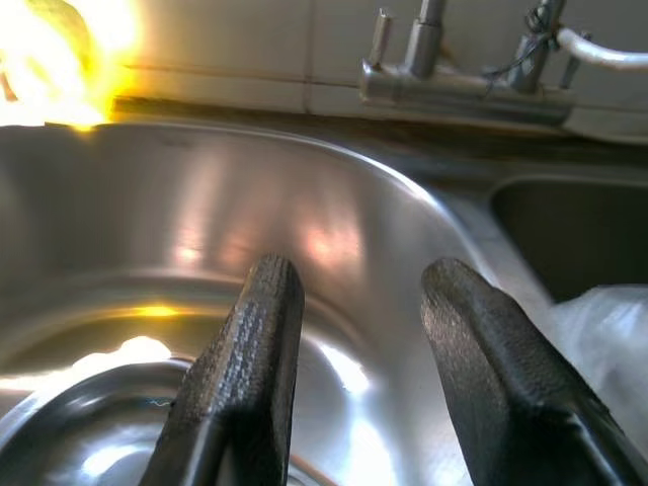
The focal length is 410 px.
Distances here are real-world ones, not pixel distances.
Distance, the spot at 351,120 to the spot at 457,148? 10.8 cm
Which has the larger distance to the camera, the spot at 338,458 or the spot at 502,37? The spot at 502,37
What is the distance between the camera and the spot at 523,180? 35.3 cm
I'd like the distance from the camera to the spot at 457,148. 39.1 cm
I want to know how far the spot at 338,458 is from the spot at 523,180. 27.7 cm
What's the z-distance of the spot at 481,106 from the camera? 31.3 cm
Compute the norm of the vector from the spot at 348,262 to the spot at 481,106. 16.8 cm
